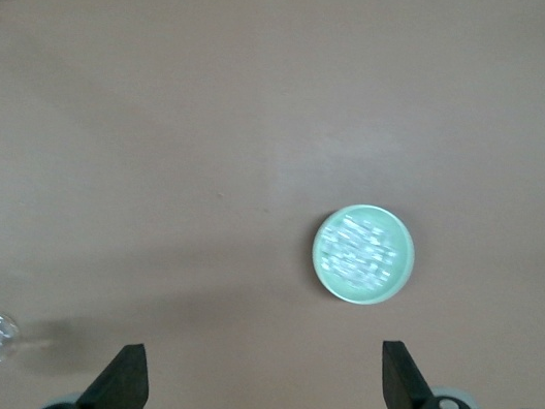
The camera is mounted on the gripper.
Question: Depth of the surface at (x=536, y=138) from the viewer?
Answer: 58.6 cm

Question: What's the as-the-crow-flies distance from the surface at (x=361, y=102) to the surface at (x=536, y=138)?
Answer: 27.5 cm

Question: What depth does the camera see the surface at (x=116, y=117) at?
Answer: 58.1 cm

